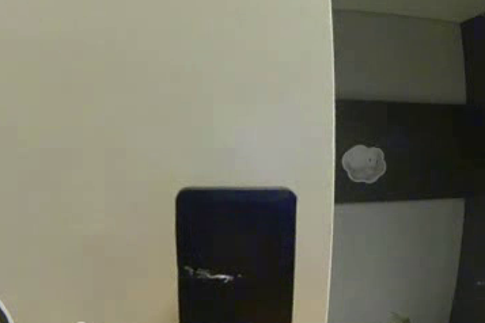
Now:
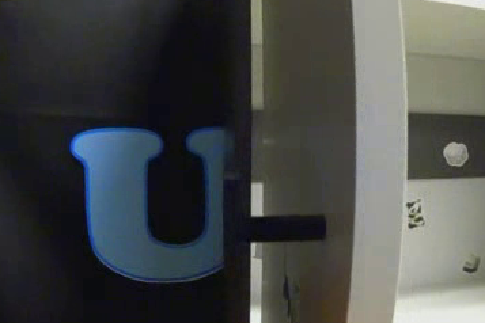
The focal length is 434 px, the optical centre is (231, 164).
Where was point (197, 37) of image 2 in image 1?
hidden
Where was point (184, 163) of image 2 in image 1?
hidden
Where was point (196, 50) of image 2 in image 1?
hidden
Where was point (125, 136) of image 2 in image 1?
out of view
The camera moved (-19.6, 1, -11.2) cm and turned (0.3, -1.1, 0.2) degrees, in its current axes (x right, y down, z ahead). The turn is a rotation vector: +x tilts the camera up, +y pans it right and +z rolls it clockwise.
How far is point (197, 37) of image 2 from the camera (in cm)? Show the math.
Same point in image 1: hidden, so can't triangulate
Depth by eye ≈ 62.5 cm
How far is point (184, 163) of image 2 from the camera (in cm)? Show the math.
Same point in image 1: hidden, so can't triangulate
Depth by eye ≈ 63.3 cm
